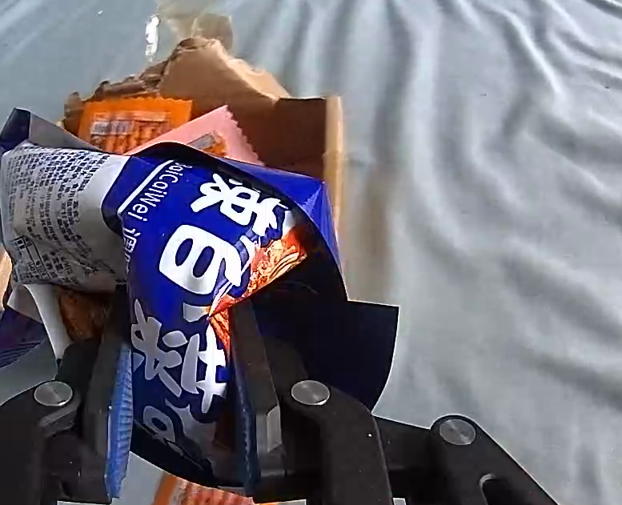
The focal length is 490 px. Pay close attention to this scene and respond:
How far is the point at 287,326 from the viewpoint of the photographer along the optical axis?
117mm

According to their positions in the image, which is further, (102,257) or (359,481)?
(102,257)

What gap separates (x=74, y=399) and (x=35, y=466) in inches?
0.67

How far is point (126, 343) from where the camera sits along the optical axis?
88 mm

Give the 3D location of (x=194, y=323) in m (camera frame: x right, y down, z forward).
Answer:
(-0.021, 0.013, 0.087)

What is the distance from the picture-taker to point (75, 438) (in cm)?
6.4

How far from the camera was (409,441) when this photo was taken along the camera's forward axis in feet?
0.25

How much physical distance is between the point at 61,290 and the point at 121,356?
40mm

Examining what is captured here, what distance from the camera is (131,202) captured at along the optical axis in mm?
91

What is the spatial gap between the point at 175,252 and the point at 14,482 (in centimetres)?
5.1

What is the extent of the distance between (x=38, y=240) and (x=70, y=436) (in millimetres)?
57

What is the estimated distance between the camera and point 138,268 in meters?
0.09

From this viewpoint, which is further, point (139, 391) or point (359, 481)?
point (139, 391)

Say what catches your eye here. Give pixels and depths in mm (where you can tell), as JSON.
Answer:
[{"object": "box", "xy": [308, 127]}, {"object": "blue snack bag", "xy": [210, 240], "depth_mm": 91}]

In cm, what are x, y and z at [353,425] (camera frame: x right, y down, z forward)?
(0.7, 2.6, 7.1)

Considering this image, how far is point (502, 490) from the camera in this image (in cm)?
6.3

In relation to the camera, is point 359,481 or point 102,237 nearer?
point 359,481

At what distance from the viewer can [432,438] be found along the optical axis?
0.07 m
